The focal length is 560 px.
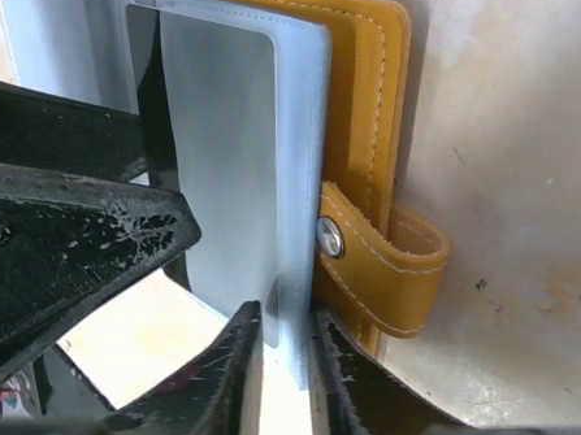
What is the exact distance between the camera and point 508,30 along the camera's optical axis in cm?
9.4

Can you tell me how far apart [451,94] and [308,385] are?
0.265ft

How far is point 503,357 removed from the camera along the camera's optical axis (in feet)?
0.39

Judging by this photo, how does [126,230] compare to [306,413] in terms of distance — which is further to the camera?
[306,413]

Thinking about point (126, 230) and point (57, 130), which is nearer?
point (126, 230)

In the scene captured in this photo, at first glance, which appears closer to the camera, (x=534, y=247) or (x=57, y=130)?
(x=534, y=247)

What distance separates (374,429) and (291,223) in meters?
0.06

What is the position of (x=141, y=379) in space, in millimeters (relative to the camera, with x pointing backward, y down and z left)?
(-262, 76, 70)

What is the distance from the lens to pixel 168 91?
14.8cm

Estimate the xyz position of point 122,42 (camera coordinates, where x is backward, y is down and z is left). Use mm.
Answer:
(-154, -48, 45)

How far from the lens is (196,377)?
0.300ft

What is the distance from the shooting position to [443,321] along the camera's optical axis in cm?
12.5

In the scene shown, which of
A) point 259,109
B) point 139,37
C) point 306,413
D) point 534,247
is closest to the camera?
point 534,247

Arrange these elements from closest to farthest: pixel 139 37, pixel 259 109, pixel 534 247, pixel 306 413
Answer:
pixel 534 247 → pixel 259 109 → pixel 139 37 → pixel 306 413

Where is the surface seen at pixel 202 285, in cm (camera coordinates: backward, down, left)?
(-17.3, 2.1, 2.7)

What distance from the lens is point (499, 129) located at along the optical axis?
0.10 m

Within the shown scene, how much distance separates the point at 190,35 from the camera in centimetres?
13.3

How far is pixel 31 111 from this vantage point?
0.15 m

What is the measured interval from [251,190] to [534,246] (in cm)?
6.5

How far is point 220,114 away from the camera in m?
0.14

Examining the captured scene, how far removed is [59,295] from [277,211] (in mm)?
50

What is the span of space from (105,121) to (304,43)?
3.02 inches
